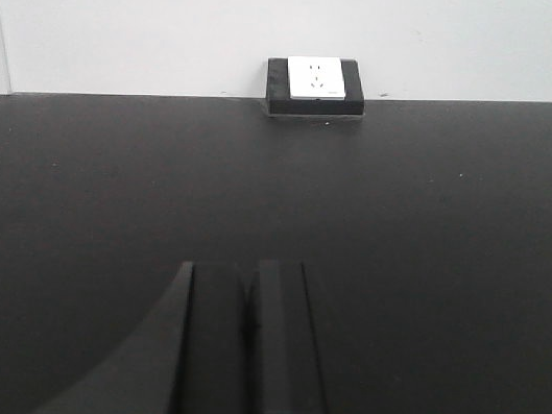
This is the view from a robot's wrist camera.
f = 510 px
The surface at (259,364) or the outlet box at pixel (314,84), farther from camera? It's the outlet box at pixel (314,84).
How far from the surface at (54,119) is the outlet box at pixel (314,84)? They're about 38.6 centimetres apart.
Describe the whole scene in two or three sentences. A dark, nearly empty surface stretches back to a plain white wall. A white power outlet in a black housing sits at the far edge, against the wall. The dark fingers of a gripper reach in from the bottom of the view.
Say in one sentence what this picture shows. The picture shows a gripper over a bare black surface, with a power outlet at the back by a white wall.
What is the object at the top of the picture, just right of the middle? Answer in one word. Outlet
